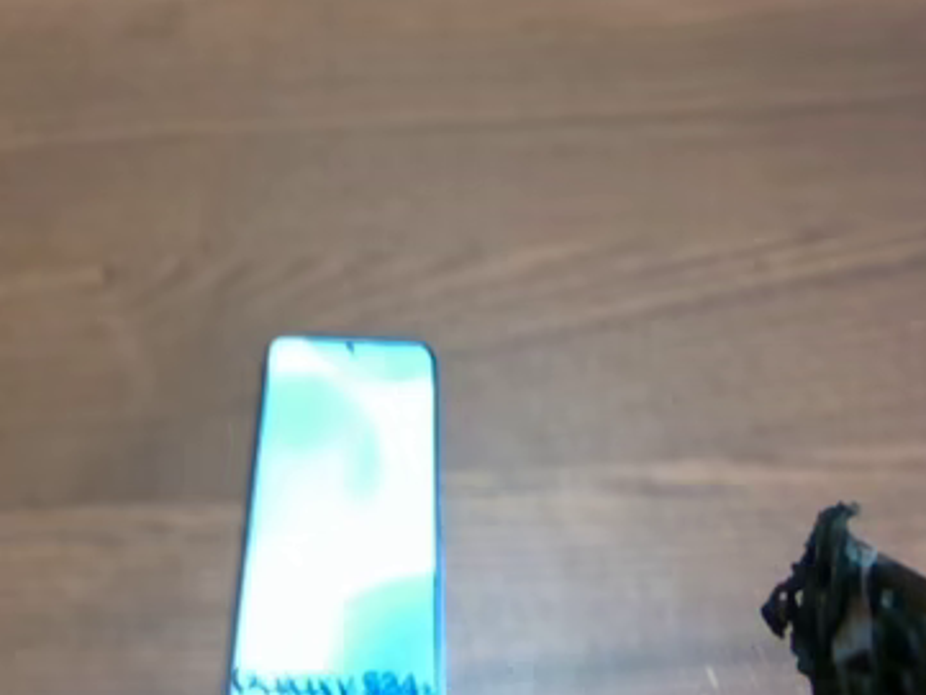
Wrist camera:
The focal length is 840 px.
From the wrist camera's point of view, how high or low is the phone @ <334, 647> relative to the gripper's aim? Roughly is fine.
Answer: 17 cm down
